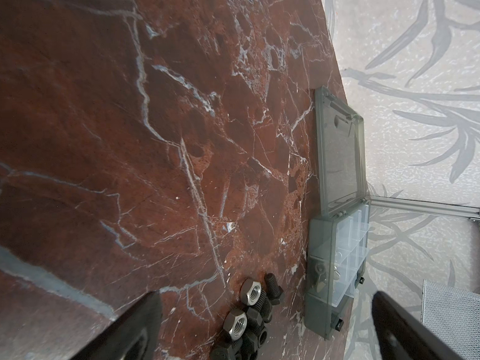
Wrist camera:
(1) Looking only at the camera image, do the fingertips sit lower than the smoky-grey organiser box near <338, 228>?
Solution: yes
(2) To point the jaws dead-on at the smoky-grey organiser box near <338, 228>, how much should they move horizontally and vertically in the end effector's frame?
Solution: right by 121 mm / down by 132 mm
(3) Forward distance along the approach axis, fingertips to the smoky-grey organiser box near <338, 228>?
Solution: about 221 mm
